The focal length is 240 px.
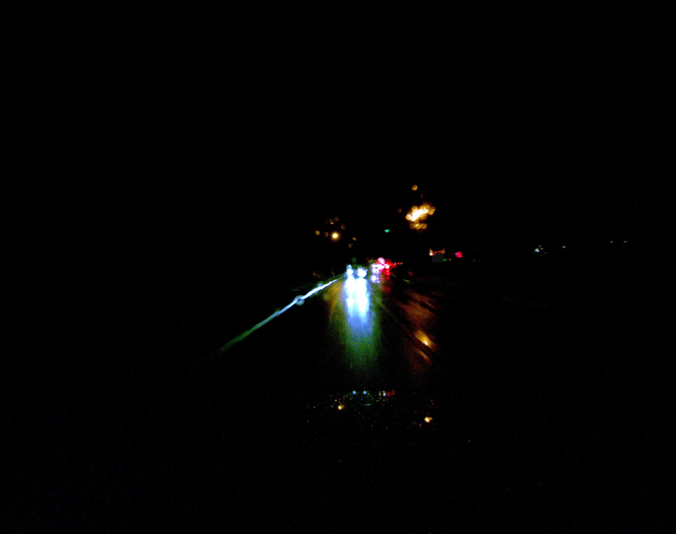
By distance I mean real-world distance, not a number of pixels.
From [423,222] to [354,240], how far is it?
33201 millimetres

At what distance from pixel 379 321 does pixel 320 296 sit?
5.81 m

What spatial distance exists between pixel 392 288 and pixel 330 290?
836cm

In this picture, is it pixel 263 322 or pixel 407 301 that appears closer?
pixel 263 322

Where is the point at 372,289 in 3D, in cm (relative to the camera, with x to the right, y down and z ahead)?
(325, 196, 2300)

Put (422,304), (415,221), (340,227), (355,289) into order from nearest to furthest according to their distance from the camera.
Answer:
(422,304) → (415,221) → (355,289) → (340,227)

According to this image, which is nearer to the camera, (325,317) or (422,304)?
(325,317)

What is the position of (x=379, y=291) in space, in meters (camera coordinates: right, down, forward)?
(3.51, 1.94, 20.67)

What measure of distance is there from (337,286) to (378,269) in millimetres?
58765

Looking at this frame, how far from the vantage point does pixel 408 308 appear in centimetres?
1163

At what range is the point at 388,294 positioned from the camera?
60.3 ft

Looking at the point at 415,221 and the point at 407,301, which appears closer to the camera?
the point at 407,301

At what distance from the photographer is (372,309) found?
39.3ft

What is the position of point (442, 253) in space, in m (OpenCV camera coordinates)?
(29.29, -4.45, 67.05)

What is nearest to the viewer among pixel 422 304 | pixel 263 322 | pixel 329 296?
pixel 263 322

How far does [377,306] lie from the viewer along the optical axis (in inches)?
501

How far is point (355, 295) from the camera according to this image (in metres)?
18.4

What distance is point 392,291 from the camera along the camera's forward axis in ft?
65.6

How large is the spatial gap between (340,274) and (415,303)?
2699cm

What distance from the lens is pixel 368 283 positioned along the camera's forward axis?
32418 millimetres

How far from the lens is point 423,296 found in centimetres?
1608

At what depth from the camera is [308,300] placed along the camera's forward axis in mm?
12814

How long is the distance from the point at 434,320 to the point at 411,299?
6492mm
